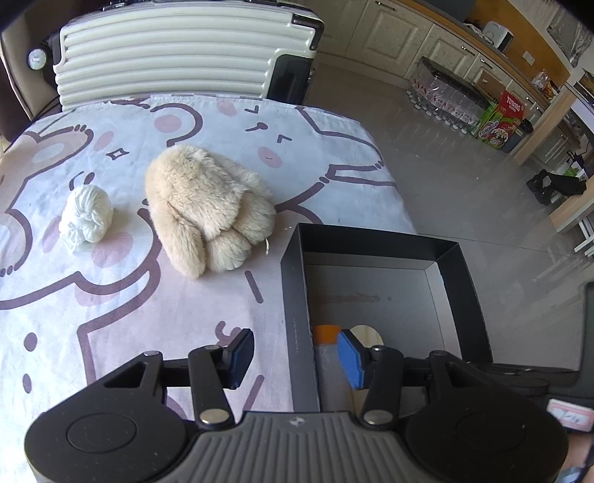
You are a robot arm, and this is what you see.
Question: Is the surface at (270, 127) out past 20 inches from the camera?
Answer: no

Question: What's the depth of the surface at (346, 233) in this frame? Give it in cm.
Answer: 25.7 centimeters

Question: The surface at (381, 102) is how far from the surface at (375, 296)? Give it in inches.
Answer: 42.3 inches

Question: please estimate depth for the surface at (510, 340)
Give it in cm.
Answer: 58.4 centimeters

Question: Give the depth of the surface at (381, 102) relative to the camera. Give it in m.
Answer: 1.003 meters

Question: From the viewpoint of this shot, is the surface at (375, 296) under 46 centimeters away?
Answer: yes

